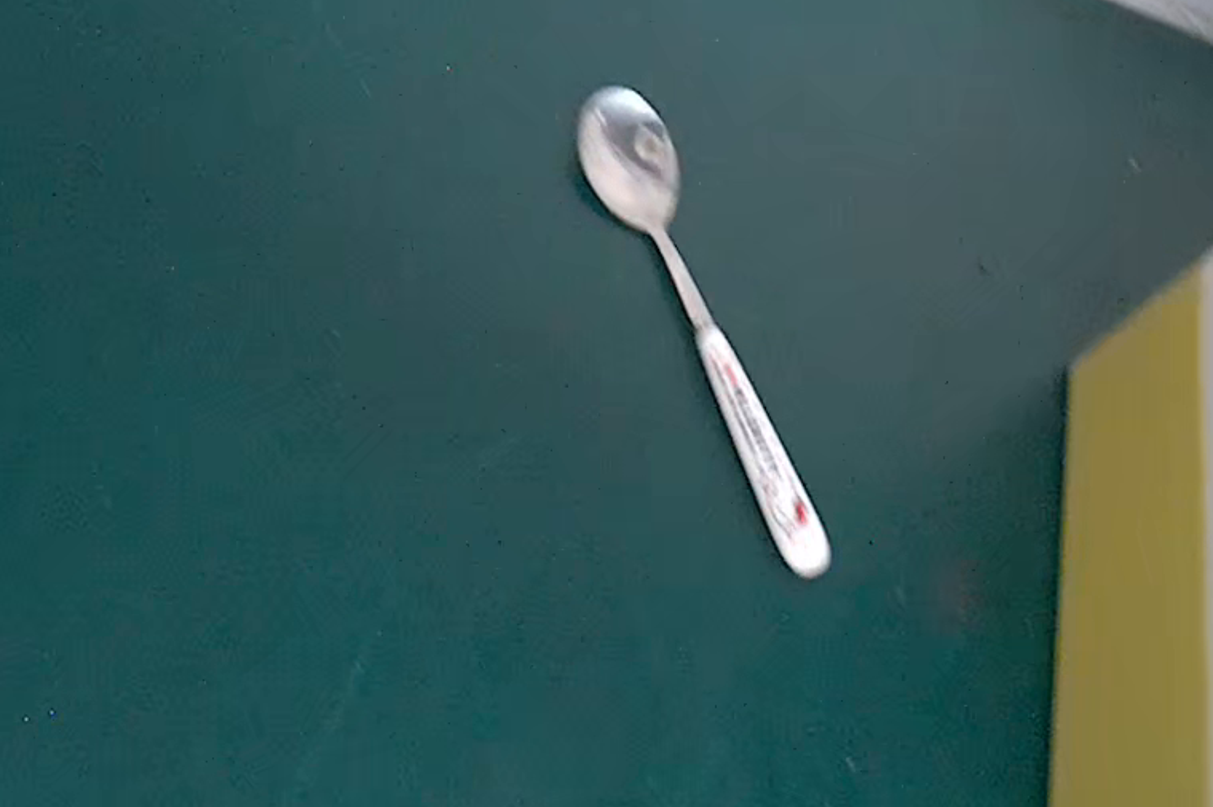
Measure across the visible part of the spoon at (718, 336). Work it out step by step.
Actual span ≈ 17.5 cm
Endpoints: (596, 92), (829, 558)
Apparent span = √((829 - 596)² + (558 - 92)²) = 521 px
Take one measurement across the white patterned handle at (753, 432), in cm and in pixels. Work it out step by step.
Actual span ≈ 8.5 cm
Endpoints: (706, 326), (816, 574)
Apparent span = √((816 - 706)² + (574 - 326)²) = 271 px
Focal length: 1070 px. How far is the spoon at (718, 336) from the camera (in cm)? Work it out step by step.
Depth = focal length · actual span / apparent span = 1070 · 17.5 / 521 = 35.9 cm
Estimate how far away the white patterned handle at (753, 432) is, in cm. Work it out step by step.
Depth = focal length · actual span / apparent span = 1070 · 8.5 / 271 = 33.6 cm
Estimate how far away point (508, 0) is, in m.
0.429
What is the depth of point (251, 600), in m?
0.311
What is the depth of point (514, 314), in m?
0.367
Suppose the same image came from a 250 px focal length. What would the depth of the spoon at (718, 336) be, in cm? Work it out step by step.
Depth = focal length · actual span / apparent span = 250 · 17.5 / 521 = 8.4 cm
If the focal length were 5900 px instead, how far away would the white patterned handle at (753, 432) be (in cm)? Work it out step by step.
Depth = focal length · actual span / apparent span = 5900 · 8.5 / 271 = 185.1 cm
